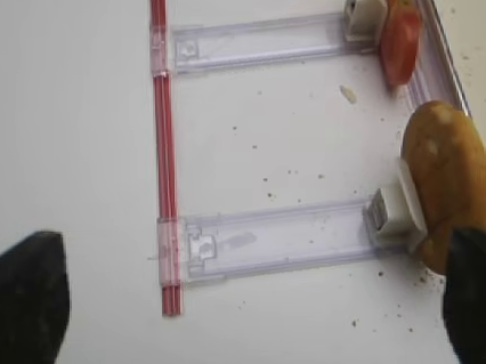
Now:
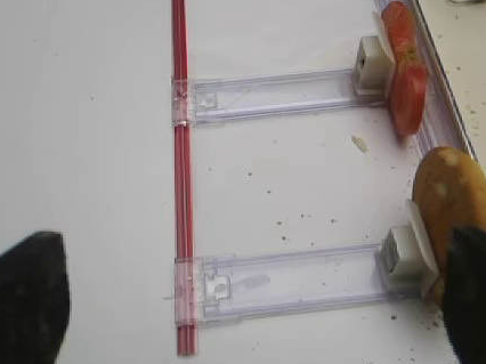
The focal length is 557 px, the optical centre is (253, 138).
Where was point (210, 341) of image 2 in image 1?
[196, 301]
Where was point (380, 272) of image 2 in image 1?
[367, 228]
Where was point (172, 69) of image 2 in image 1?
[150, 13]
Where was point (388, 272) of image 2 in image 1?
[376, 229]
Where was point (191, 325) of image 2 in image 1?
[176, 286]
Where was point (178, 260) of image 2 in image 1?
[161, 220]
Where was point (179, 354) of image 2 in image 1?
[165, 314]
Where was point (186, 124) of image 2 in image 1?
[166, 75]
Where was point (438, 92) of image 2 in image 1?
[431, 38]
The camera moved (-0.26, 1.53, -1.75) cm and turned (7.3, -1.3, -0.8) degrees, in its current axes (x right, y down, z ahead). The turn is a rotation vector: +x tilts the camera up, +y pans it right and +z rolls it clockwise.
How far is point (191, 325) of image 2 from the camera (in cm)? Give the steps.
Match in image 1: (176, 286)
Lens distortion: small
With the camera's turn undone = (176, 286) rotated by (-7.3, 1.3, 0.8) degrees = (183, 363)
Parallax in y = 363 − 325 = 38 px
Pixels from centre = 363 − 138 = 225 px
Depth = (focal length × move down − pixels from centre × move ahead) / parallax = (557 × 1.53 − 225 × (-1.75)) / 38 = (852.21 − (-393.75)) / 38 = 1245.96 / 38 = 32.8 cm
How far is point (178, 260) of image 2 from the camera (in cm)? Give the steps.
Match in image 1: (161, 220)
Lens distortion: small
With the camera's turn undone = (161, 220) rotated by (-7.3, 1.3, 0.8) degrees = (170, 293)
Parallax in y = 293 − 260 = 33 px
Pixels from centre = 293 − 138 = 155 px
Depth = (focal length × move down − pixels from centre × move ahead) / parallax = (557 × 1.53 − 155 × (-1.75)) / 33 = (852.21 − (-271.25)) / 33 = 1123.46 / 33 = 34.0 cm
